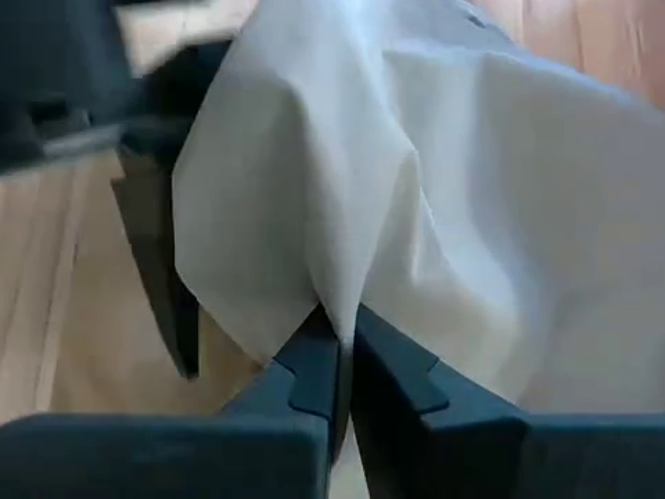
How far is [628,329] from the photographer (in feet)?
0.762

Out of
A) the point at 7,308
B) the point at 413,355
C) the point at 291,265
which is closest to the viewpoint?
the point at 413,355

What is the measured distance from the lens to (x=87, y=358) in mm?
198

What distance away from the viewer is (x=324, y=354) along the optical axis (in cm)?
7.6

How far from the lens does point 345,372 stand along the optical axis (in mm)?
86

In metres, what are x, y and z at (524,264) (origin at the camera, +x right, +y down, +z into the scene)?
(0.092, 0.007, 0.221)

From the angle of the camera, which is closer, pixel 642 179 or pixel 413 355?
pixel 413 355

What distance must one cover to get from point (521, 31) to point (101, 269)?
0.289m

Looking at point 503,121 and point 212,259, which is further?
point 503,121

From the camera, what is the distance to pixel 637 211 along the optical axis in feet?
0.781

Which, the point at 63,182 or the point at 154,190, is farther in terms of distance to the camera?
the point at 63,182

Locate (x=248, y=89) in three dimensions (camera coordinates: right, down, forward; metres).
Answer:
(-0.021, -0.039, 0.108)

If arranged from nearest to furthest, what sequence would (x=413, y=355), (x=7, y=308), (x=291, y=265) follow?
(x=413, y=355)
(x=291, y=265)
(x=7, y=308)

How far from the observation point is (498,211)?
0.217 m

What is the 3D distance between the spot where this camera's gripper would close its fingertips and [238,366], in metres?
0.119

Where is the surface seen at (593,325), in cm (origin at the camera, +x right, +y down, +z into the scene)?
(13.0, 3.8, 23.0)

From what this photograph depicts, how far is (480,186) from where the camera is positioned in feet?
0.698

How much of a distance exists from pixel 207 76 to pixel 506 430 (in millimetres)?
124

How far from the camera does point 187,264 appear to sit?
129 millimetres

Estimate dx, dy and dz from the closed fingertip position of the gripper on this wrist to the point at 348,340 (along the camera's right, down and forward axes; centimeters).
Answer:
(-0.1, -0.1, -2.2)

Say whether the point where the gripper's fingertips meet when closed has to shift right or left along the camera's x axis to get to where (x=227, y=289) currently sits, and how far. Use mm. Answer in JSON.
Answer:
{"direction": "left", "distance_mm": 35}

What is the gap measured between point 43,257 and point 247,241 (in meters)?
0.138

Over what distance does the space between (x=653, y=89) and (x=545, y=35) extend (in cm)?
8.1

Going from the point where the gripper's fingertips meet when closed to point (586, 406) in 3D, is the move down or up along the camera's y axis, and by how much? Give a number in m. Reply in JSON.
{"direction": "down", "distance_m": 0.057}

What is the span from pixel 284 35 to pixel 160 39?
167 mm

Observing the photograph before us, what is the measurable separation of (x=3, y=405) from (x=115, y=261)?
0.255 feet

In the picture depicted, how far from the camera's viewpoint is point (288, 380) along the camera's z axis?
0.067 metres
